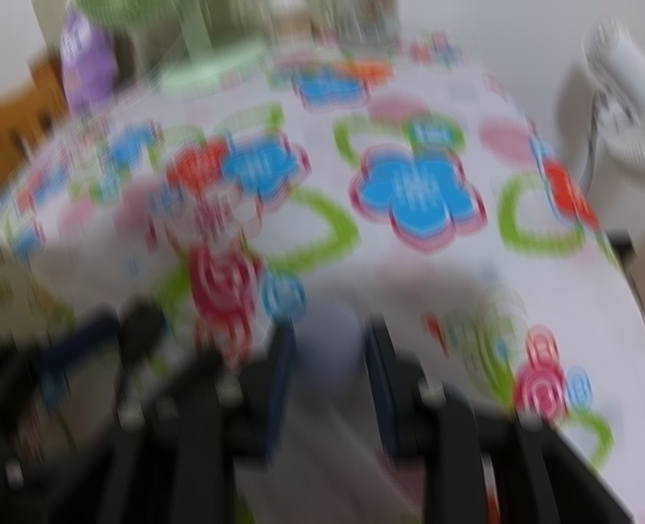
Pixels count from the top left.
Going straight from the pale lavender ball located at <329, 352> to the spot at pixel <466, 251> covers 91 millimeters.
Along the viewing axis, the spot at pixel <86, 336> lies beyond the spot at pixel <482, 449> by 58 millimeters.
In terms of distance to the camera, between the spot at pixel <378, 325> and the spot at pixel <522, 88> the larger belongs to the spot at pixel <522, 88>.
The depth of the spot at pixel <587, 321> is 122 millimeters.
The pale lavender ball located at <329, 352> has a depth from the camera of 119 millimeters.
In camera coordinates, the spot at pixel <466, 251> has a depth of 158 millimeters.
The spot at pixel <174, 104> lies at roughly 330 millimeters from the camera.
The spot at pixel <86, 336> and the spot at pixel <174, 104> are 312 millimeters apart.
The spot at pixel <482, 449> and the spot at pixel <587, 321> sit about 110 millimeters from each other.
